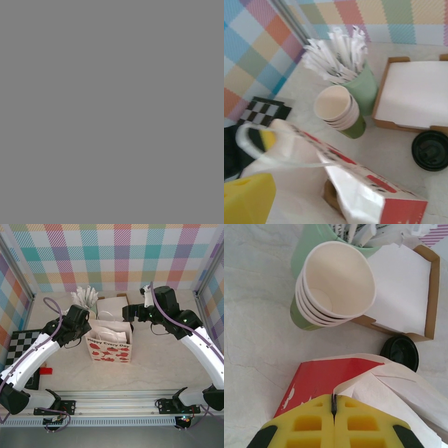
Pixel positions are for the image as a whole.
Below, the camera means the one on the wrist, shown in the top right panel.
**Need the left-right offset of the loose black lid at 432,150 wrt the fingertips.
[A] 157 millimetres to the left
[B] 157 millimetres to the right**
[B] 157 millimetres to the right

